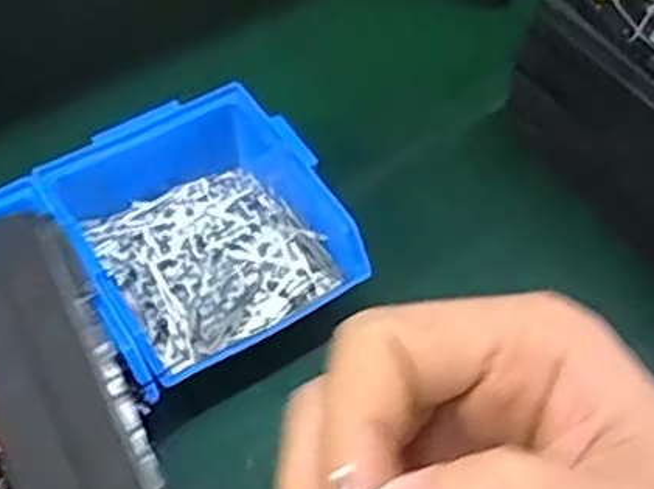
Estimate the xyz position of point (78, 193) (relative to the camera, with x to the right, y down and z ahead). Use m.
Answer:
(-0.134, -0.026, 0.526)

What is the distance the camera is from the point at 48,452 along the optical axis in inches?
7.12

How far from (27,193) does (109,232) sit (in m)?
0.054

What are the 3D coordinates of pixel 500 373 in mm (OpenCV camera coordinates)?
(37, 28, 192)

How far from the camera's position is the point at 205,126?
0.536 m

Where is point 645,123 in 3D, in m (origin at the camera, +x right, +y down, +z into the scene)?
(0.169, -0.064, 0.475)

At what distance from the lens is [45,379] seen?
0.188 meters

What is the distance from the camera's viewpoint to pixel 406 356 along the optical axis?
187 mm

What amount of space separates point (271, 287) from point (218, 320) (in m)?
0.032

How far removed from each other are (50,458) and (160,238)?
0.341m

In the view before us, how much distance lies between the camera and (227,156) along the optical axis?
1.838ft

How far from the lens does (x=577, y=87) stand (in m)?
0.511

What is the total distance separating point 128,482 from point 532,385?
85mm

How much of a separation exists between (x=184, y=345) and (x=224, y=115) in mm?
137

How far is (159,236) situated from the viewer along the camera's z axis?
51.8 cm

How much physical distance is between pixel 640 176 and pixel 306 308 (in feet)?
0.655

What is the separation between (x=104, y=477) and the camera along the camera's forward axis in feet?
0.593

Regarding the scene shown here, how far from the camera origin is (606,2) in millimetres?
484
